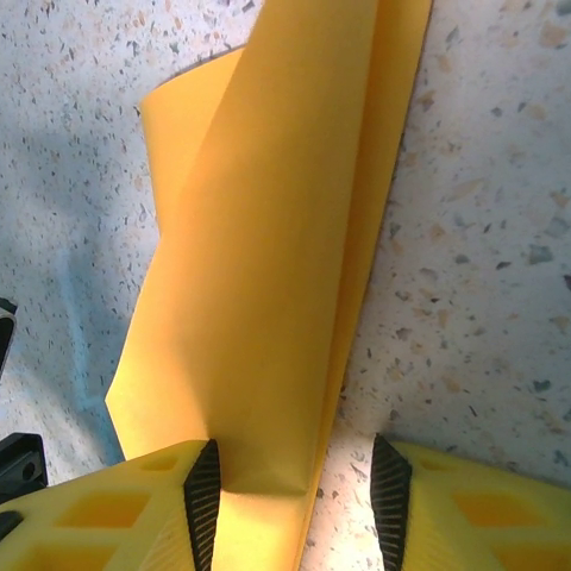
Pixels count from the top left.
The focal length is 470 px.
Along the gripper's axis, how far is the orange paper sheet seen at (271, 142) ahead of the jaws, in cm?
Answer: 2.1cm
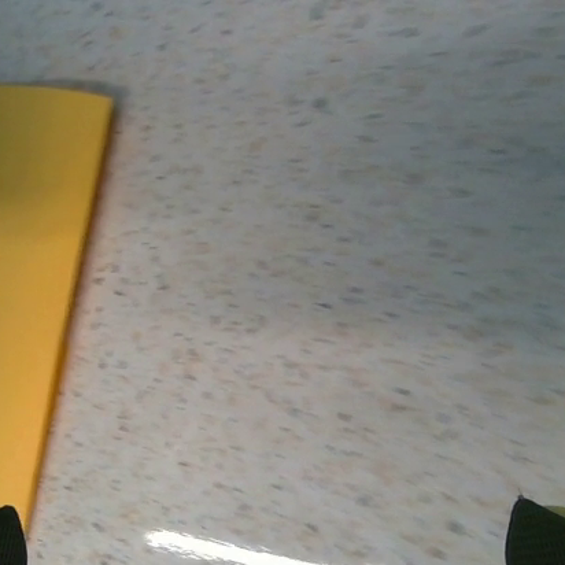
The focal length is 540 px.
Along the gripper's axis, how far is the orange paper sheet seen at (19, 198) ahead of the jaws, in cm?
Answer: 17.2cm
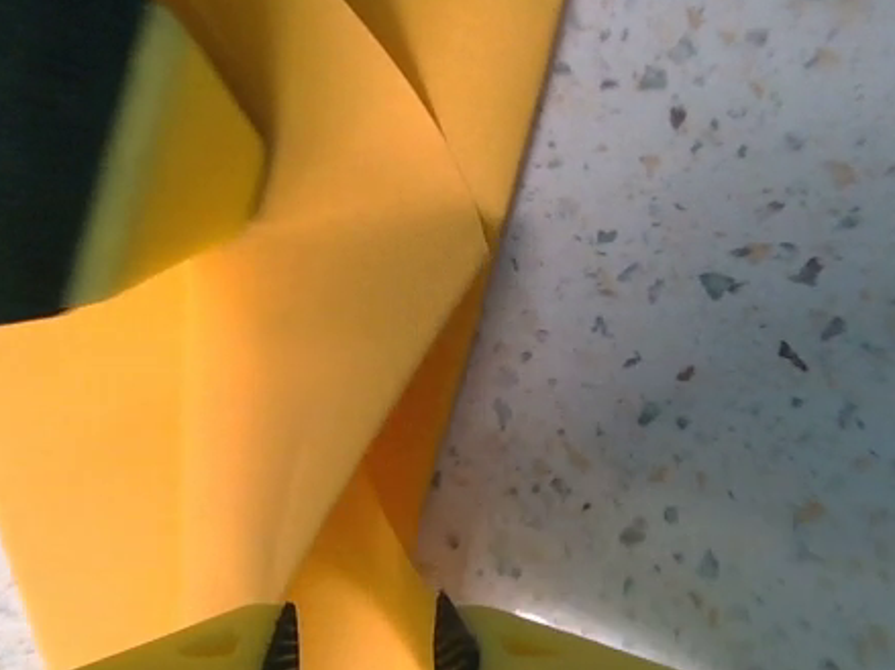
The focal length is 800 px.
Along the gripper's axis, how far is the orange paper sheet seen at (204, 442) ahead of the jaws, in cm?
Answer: 4.6cm
